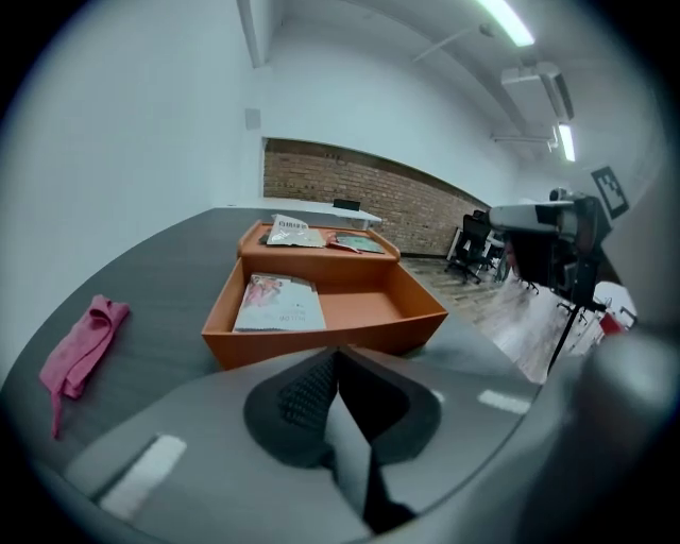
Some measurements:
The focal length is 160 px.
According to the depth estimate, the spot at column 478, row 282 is 7.2 feet from the camera.
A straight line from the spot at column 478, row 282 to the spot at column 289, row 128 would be 11.2 feet long.
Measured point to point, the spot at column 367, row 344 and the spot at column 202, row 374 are 0.5 feet apart.
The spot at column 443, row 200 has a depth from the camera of 7.4 feet.
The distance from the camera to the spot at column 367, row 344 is 0.5 feet.
